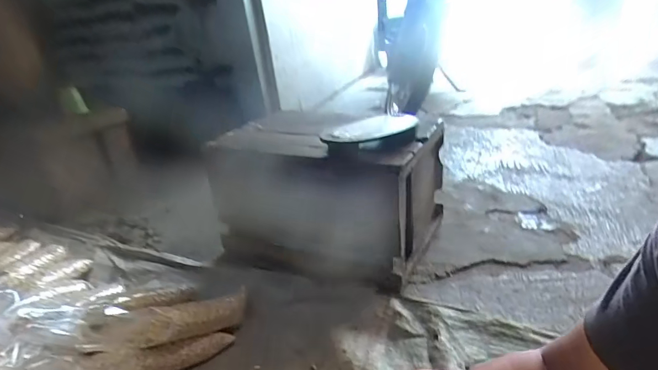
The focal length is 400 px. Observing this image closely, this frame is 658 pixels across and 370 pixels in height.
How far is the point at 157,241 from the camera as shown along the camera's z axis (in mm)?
1274

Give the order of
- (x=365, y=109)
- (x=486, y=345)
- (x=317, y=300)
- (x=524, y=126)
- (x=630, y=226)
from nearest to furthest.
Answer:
1. (x=486, y=345)
2. (x=317, y=300)
3. (x=630, y=226)
4. (x=524, y=126)
5. (x=365, y=109)

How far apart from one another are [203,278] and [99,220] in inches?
26.62

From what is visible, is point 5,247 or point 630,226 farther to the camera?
point 5,247

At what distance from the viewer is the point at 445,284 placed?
0.929 meters

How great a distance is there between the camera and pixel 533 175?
1.392 m

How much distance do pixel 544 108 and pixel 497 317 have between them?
1531mm

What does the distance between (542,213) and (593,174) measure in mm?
392

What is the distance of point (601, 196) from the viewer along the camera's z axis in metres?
1.240

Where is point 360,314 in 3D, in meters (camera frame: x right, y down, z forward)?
(0.070, 0.285, 0.890)

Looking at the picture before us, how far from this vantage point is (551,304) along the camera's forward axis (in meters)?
0.835

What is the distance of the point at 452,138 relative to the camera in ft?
5.835

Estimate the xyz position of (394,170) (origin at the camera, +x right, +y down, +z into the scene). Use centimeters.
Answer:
(12.8, -2.8, 79.1)

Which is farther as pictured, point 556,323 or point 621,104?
point 621,104

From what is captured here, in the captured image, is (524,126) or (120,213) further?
(524,126)

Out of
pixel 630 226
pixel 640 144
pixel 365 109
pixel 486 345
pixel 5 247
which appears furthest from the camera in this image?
pixel 365 109

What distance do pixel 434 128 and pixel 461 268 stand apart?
1.118ft

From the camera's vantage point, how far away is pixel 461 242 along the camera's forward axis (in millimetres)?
1056

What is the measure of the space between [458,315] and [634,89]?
198.6 cm

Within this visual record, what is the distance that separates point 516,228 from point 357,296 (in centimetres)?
50.6

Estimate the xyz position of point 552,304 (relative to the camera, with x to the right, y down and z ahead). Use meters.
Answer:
(0.462, 0.247, 0.834)

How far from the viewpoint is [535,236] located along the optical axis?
1073mm

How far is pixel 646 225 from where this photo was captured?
1052 mm
